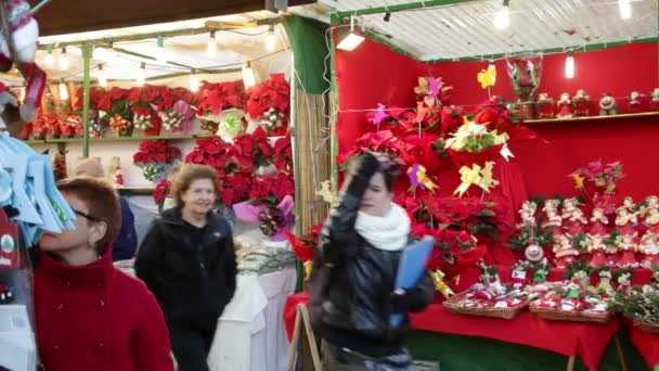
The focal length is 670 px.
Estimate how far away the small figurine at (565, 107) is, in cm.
500.0
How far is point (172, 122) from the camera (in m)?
5.71
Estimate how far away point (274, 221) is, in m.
4.87
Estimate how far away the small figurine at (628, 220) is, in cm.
449.6
